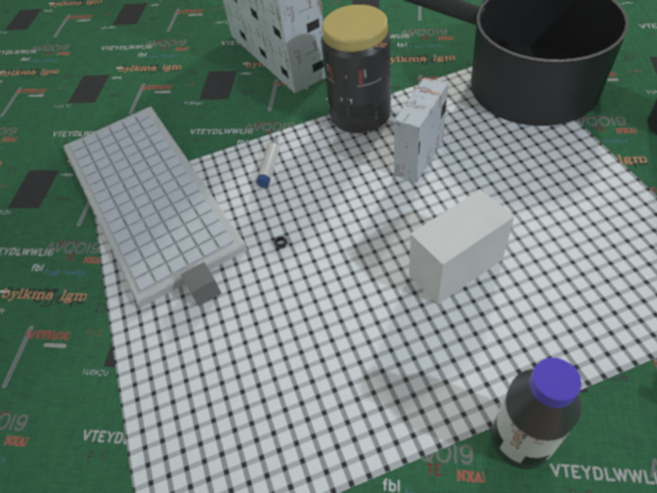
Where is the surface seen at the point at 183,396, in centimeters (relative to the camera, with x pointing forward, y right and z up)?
(51.4, -13.8, -14.2)

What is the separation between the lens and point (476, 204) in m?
0.53

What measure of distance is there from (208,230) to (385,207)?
0.20 meters

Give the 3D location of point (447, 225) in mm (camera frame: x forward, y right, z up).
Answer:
(516, 112, 20)

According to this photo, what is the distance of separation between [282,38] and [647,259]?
19.74 inches

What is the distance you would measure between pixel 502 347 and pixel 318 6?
1.566ft

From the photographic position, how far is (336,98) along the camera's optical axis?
2.188ft

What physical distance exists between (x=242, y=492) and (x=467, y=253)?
0.29m

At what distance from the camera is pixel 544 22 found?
74.1 centimetres

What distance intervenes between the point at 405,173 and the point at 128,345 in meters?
0.36

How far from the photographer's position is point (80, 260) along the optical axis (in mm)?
627

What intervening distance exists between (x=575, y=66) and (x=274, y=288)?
41.3 centimetres

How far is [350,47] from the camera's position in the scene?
1.979 feet

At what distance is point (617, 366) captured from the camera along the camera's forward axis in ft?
1.61

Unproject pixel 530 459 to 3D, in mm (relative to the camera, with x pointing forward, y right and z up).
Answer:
(425, 157, -165)

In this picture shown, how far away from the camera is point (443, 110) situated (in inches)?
25.06

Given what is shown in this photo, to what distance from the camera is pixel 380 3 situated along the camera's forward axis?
2.911 feet

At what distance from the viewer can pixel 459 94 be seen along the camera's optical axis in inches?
28.86
